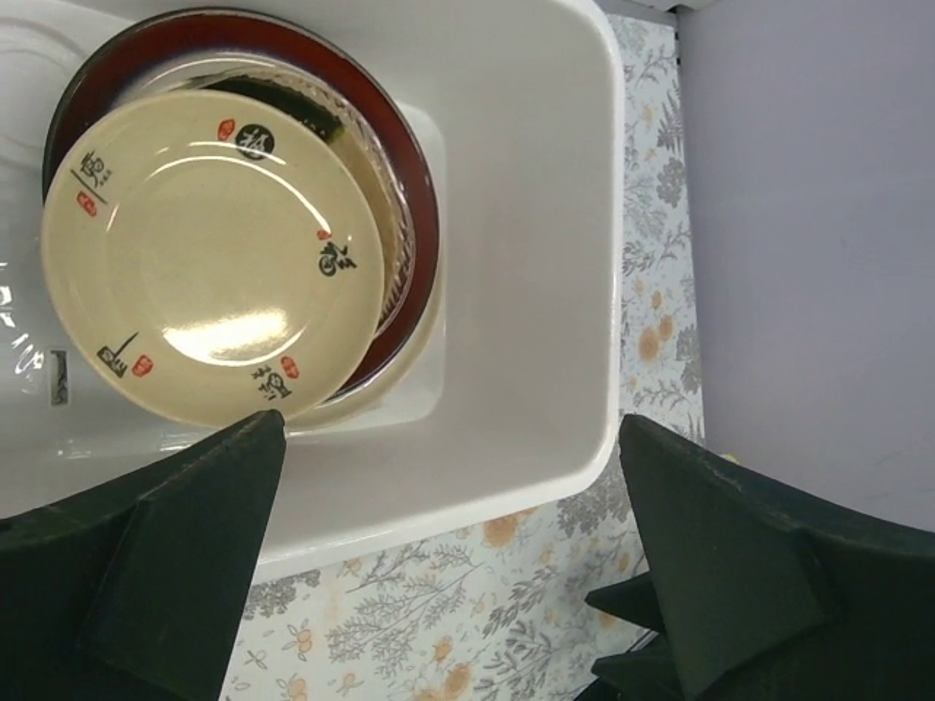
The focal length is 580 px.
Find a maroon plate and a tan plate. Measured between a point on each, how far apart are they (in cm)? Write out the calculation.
Maroon plate: at (173, 35), depth ≈ 25.6 cm
Tan plate: at (212, 256), depth ≈ 26.8 cm
Gap in the image plane ≈ 9.9 cm
Depth gap = 26.8 - 25.6 = 1.2 cm
Distance = √(gap in the image plane² + depth gap²) = √(9.9² + 1.2²) = 10.0 cm
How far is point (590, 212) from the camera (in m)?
0.344
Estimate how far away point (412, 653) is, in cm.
46.7
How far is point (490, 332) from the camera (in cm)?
41.2
